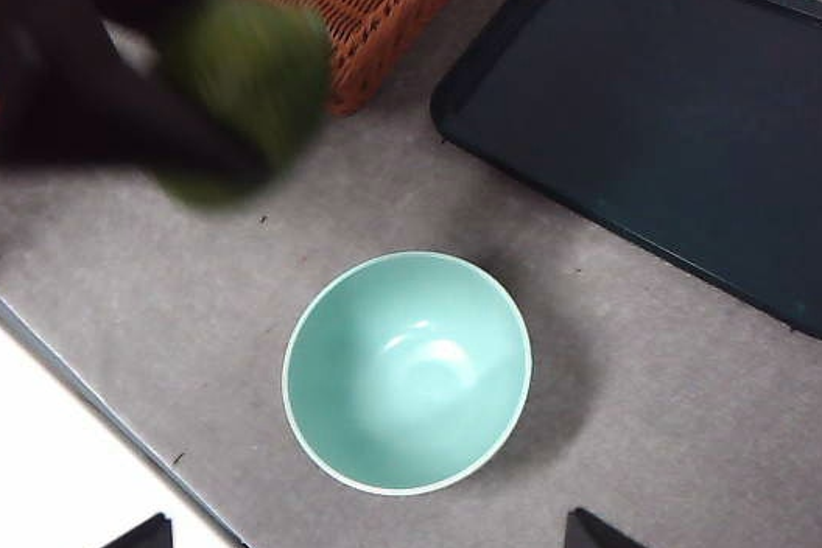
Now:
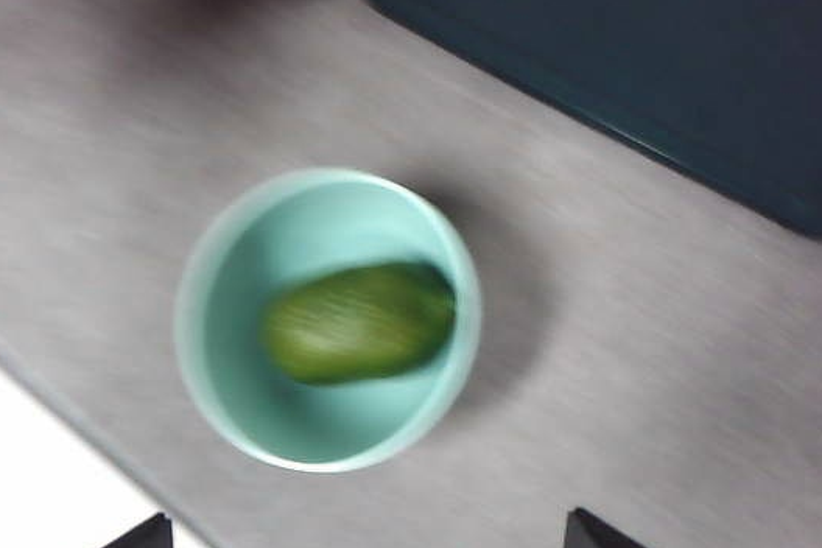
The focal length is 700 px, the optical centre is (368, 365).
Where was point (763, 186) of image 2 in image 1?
[772, 291]
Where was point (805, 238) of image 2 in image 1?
[809, 336]
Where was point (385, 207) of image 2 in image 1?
[457, 287]
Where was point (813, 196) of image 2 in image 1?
[814, 302]
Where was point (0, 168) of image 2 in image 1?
[117, 245]
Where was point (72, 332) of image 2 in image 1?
[165, 383]
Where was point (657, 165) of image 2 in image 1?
[683, 272]
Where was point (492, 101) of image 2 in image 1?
[545, 215]
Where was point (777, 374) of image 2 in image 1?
[789, 447]
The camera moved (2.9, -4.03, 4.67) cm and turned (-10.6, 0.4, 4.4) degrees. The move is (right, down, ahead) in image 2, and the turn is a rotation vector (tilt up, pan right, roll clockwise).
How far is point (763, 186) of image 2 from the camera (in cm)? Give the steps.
Match in image 1: (772, 291)
Lens distortion: small
With the camera's turn undone = (772, 291) rotated by (10.6, -0.4, -4.4) degrees = (770, 124)
Shift in y = 124 - 186 = -62 px
Pixels from centre = 124 - 365 = -241 px
Depth = (focal length * move down - pixels from centre * move ahead) / shift = (700 * (-4.03) - (-241) * 4.67) / (-62) = (-2821 - (-1125.47)) / (-62) = -1695.53 / (-62) = 27.3 cm
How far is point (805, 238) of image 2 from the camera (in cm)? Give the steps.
Match in image 1: (809, 336)
Lens distortion: small
With the camera's turn undone = (809, 336) rotated by (10.6, -0.4, -4.4) degrees = (807, 169)
Shift in y = 169 - 238 = -69 px
Pixels from centre = 169 - 365 = -196 px
Depth = (focal length * move down - pixels from centre * move ahead) / shift = (700 * (-4.03) - (-196) * 4.67) / (-69) = (-2821 - (-915.32)) / (-69) = -1905.68 / (-69) = 27.6 cm
